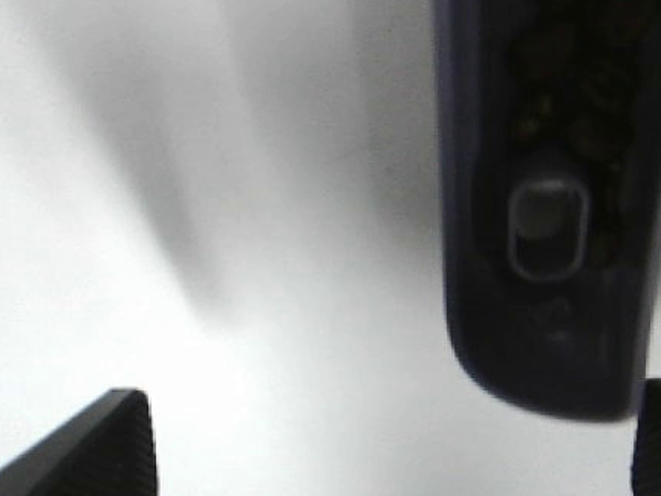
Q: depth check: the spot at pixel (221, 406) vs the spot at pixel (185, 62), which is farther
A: The spot at pixel (221, 406) is further away.
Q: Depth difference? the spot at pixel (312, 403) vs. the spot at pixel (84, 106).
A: Roughly 0.049 m farther from the camera.
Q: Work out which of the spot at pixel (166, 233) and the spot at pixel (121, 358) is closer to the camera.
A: The spot at pixel (166, 233) is in front.
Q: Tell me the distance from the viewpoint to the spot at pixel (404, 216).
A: Depth: 0.142 m.
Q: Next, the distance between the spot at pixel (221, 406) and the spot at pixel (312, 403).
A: Just about 0.024 m.
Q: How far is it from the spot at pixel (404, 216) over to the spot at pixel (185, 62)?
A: 0.047 m
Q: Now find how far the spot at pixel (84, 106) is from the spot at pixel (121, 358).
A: Somewhere around 0.071 m.
